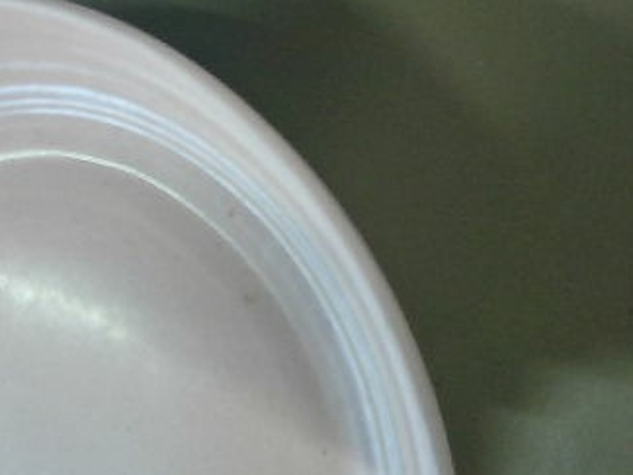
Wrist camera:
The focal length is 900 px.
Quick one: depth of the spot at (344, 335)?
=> Estimated at 17.0 cm.
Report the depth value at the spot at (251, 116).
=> 16.1 cm from the camera.
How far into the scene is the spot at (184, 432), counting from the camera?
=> Its depth is about 19.2 cm.
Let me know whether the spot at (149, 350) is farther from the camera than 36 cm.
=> no
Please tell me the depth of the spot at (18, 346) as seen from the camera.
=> 20.6 cm or so.
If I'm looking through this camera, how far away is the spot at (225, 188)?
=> Roughly 17.7 cm from the viewpoint.
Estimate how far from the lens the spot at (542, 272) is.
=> Its depth is about 19.3 cm.
